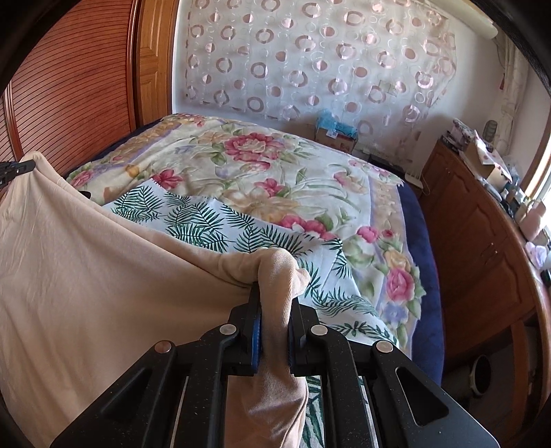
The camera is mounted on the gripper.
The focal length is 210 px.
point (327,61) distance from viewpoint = 3.9 feet
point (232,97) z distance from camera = 5.1 feet
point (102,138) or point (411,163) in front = point (102,138)
